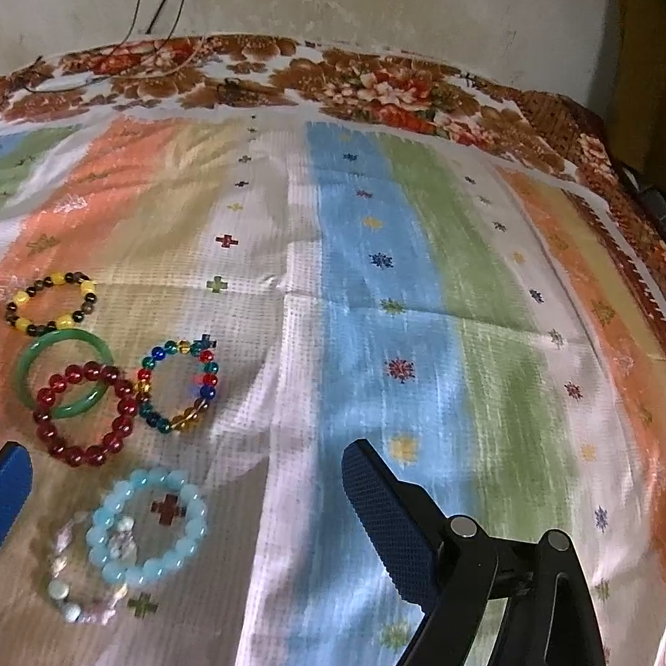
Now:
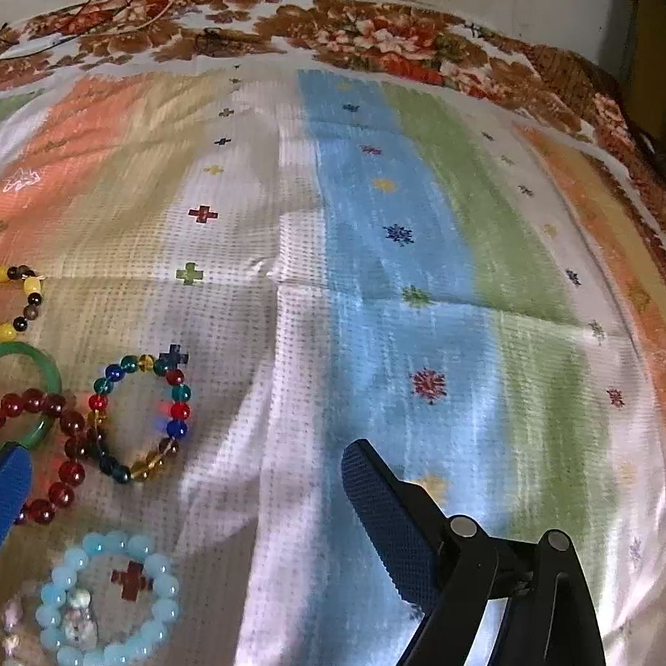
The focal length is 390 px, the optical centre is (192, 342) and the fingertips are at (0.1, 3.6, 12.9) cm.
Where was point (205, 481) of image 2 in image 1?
[229, 431]
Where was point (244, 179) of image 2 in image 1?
[259, 215]
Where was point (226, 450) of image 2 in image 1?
[245, 409]
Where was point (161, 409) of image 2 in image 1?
[195, 379]
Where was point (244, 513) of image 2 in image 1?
[259, 454]
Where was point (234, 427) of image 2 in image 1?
[251, 392]
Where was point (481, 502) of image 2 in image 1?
[447, 461]
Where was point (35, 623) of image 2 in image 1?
[84, 545]
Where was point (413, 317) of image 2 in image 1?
[389, 321]
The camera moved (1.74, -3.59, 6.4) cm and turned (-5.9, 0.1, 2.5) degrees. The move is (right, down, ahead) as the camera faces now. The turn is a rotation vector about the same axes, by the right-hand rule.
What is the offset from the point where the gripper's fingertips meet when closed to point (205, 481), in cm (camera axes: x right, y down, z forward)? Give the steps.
Match in image 1: (229, 431)
Lens distortion: small
With the camera's turn undone = (229, 431) rotated by (5.9, -0.1, -2.5) degrees = (231, 388)
Parallax in y = 388 - 481 = -93 px
Pixels from centre = 388 - 342 = 46 px
Depth = (focal length · move down - pixels from centre · move ahead) / parallax = (390 · (-3.59) - 46 · 6.4) / (-93) = (-1400.1 - 294.4) / (-93) = -1694.5 / (-93) = 18.2 cm
Right of the camera ≈ 0.6 cm
Down from the camera ≈ 6.8 cm
Offset = (right, down, depth) - fingertips = (0.6, 6.8, 18.2) - (0.1, 3.6, 12.9) = (0.5, 3.2, 5.3) cm
Is that point where the fingertips would close? no
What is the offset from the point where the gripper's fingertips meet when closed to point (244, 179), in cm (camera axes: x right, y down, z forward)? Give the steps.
Match in image 1: (259, 215)
Lens distortion: too large to triangulate
Depth by eye ≈ 28.5 cm
Right of the camera ≈ 4.0 cm
Down from the camera ≈ -12.7 cm
Offset = (right, down, depth) - fingertips = (4.0, -12.7, 28.5) - (0.1, 3.6, 12.9) = (3.9, -16.3, 15.6) cm
Is that point where the fingertips would close? no
